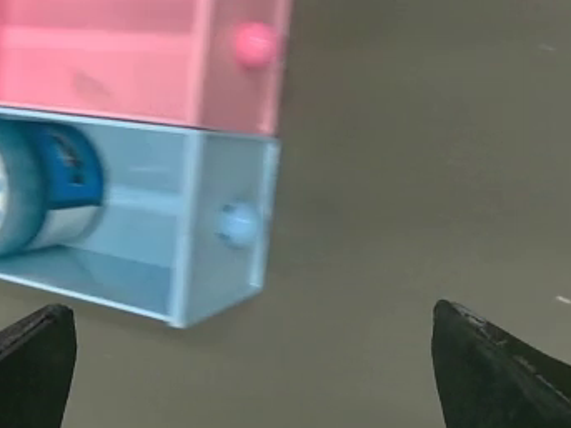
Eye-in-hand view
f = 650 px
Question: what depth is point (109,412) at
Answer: 34.2 cm.

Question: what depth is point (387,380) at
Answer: 29.1 cm.

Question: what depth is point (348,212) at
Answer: 29.4 cm.

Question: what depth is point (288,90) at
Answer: 30.2 cm.

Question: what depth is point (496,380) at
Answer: 10.9 cm.

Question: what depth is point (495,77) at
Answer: 27.2 cm.

